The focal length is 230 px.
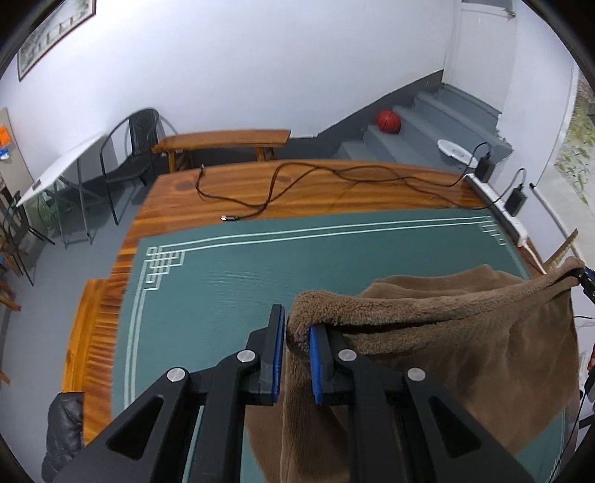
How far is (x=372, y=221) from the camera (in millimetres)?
366

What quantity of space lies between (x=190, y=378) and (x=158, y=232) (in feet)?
1.20

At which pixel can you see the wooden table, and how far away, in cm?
(298, 186), 42.9 cm

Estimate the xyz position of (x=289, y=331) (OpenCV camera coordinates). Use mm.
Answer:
(-2, 38, 106)

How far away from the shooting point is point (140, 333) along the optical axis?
0.793 feet

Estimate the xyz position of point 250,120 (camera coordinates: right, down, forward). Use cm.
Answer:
(-31.9, -100.4, 148.4)

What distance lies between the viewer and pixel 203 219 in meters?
0.38

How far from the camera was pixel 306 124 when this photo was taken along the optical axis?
1568mm

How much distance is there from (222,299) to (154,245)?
6.72 inches

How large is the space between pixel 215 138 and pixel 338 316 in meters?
1.55

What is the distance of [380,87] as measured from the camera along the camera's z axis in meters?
1.34

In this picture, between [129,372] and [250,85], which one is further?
[250,85]

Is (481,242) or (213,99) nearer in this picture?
(481,242)

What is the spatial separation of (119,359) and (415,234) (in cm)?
49.1

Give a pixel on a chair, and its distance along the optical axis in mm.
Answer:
(130,160), 1337 mm

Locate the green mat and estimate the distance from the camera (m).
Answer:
(231,275), 0.301 m

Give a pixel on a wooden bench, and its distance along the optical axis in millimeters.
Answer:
(223,139), 1282 millimeters

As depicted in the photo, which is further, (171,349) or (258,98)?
(258,98)

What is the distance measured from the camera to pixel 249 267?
309 mm

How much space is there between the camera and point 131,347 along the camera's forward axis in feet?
0.75

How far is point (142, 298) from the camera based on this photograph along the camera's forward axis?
0.27m

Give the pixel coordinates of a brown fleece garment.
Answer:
(465, 349)
